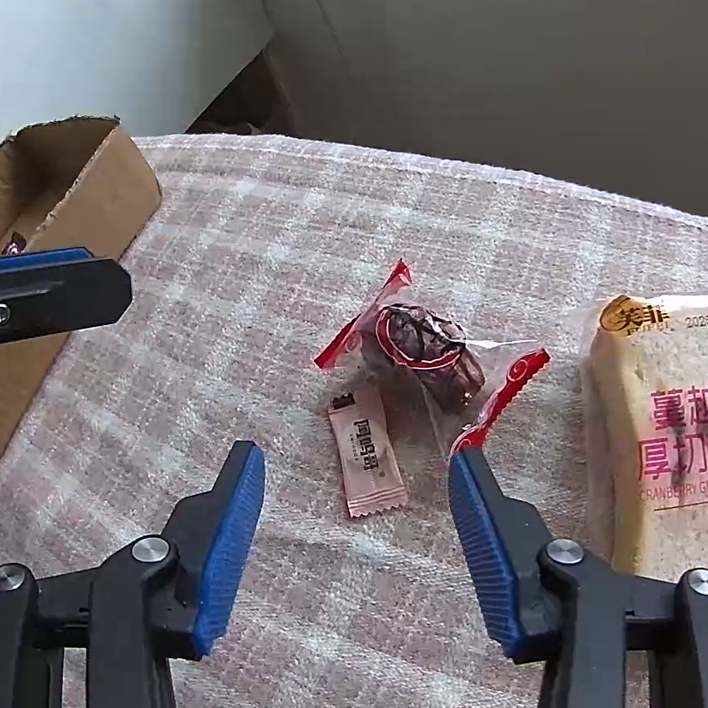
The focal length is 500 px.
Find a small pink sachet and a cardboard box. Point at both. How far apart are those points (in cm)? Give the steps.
Small pink sachet: at (372, 477), depth ≈ 17.7 cm
Cardboard box: at (78, 185), depth ≈ 22.5 cm
Offset in the image plane ≈ 20.0 cm
Depth offset = 22.5 − 17.7 = 4.8 cm
Total distance = √(offset in the image plane² + depth offset²) = √(20.0² + 4.8²) = 20.6 cm
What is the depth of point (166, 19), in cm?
47.6
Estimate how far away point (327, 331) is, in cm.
21.7
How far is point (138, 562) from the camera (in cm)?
7.1
